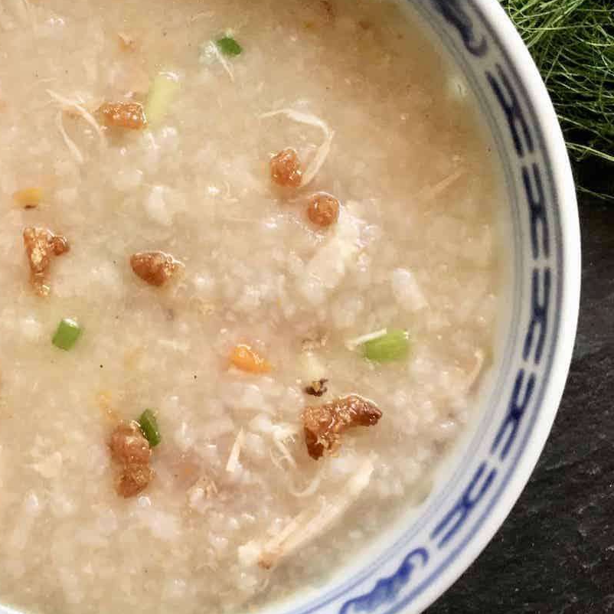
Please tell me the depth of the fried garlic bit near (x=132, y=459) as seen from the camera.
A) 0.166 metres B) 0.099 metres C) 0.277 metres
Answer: C)
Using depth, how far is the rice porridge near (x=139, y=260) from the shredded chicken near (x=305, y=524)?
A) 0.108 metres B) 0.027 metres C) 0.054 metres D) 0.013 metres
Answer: C)
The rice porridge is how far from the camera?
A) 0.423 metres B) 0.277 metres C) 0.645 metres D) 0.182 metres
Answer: B)
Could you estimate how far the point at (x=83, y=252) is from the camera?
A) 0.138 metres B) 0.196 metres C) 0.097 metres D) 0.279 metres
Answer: D)
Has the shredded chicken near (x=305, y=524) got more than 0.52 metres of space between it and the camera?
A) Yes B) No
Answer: B)
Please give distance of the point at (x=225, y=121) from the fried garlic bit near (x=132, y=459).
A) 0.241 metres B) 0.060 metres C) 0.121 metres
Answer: B)
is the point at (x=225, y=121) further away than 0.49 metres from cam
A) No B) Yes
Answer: A)
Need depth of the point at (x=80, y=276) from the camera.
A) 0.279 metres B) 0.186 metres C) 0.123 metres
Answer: A)
